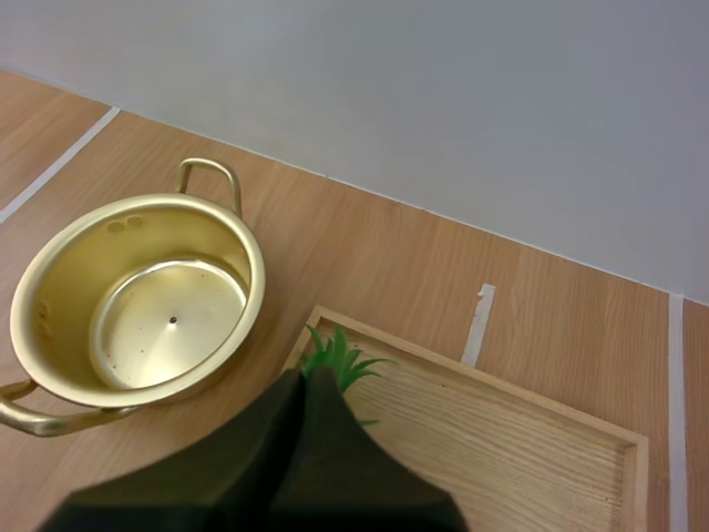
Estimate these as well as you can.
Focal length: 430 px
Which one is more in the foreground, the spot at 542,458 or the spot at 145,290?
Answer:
spot at 542,458
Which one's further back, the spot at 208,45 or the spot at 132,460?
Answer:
spot at 208,45
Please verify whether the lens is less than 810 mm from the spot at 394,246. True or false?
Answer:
true
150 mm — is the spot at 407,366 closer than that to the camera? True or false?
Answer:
false
